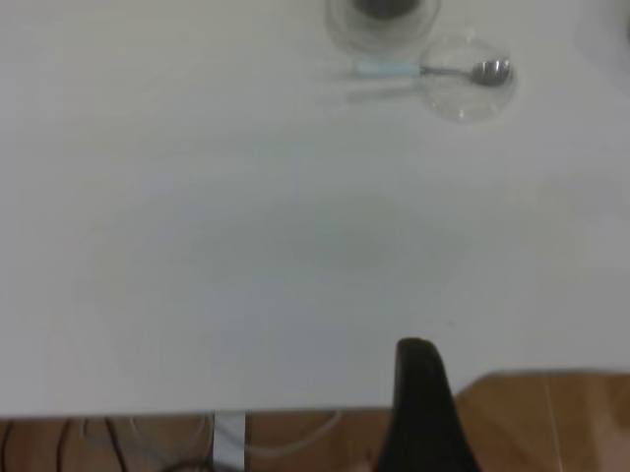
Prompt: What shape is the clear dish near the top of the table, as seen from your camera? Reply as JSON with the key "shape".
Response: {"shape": "round"}

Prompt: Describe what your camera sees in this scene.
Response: You are looking down at a mostly empty white tabletop, with a few items near its far edge of the view, including a spoon with a pale blue handle and clear round dishes. A black object sticks up into the bottom of the picture, and some cables and a brown floor show beyond the table's edge.

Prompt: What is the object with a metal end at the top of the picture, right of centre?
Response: A spoon

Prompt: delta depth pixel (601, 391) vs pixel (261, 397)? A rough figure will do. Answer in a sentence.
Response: The additional distance from the camera to pixel (601, 391), beyond pixel (261, 397), is 67 centimetres.

